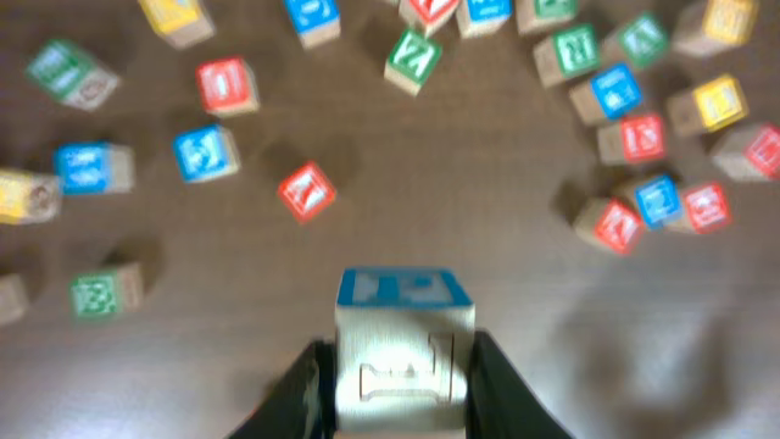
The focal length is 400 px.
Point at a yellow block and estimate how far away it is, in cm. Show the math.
Position in the image: (722, 104)
Endpoints: (700, 109), (741, 94)
Apparent size = sqrt((741 - 700)^2 + (109 - 94)^2) = 44 px
True size: about 3.3 cm
Depth = focal length * true size / apparent size = 400 * 3.3 / 44 = 30.0 cm
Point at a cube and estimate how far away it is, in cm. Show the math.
Position in the image: (207, 154)
Endpoints: (178, 162), (234, 146)
Apparent size = sqrt((234 - 178)^2 + (162 - 146)^2) = 58 px
True size: about 3.9 cm
Depth = focal length * true size / apparent size = 400 * 3.9 / 58 = 26.9 cm
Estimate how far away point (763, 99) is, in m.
0.33
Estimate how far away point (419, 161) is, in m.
0.32
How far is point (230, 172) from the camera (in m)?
0.30
